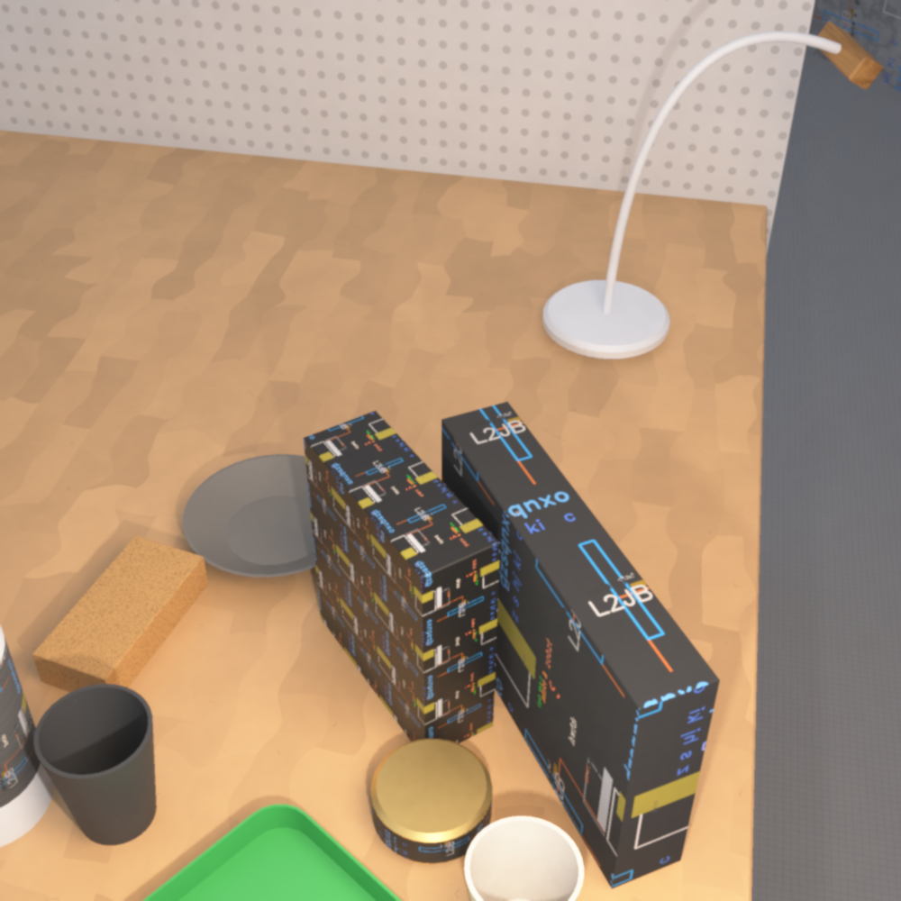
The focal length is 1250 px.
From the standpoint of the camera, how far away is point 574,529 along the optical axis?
837mm

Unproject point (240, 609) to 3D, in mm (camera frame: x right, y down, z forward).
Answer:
(-176, 133, 1044)

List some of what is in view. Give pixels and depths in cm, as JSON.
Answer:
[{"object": "box", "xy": [584, 651], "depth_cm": 78.1}, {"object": "can", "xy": [431, 800], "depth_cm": 86.2}]

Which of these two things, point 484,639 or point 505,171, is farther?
point 505,171

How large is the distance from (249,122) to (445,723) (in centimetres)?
99.4

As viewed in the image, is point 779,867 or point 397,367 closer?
point 397,367

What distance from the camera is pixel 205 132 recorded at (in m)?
1.66

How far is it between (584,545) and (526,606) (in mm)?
67

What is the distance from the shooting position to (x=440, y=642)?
2.800 feet

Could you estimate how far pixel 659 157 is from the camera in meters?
1.55

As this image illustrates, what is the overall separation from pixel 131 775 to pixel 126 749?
0.229 ft

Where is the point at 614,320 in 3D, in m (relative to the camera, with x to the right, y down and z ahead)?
(0.175, -0.139, 1.339)

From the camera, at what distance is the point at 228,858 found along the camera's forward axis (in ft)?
2.82

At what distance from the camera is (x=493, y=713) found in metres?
0.94

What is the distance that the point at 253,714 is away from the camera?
3.154 ft

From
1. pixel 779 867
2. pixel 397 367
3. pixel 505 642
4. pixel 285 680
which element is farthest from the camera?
pixel 779 867

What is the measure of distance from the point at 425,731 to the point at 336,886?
124 mm

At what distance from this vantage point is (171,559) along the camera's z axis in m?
1.04
